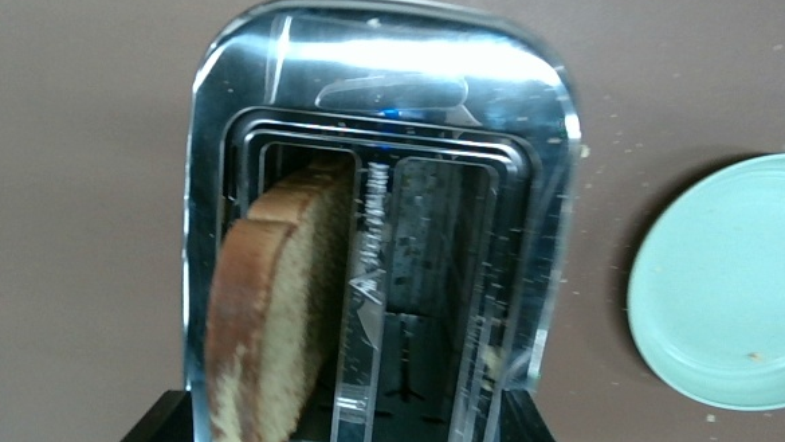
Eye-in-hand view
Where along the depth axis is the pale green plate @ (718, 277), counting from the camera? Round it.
approximately 39 centimeters
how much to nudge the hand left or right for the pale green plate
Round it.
right 26 centimeters
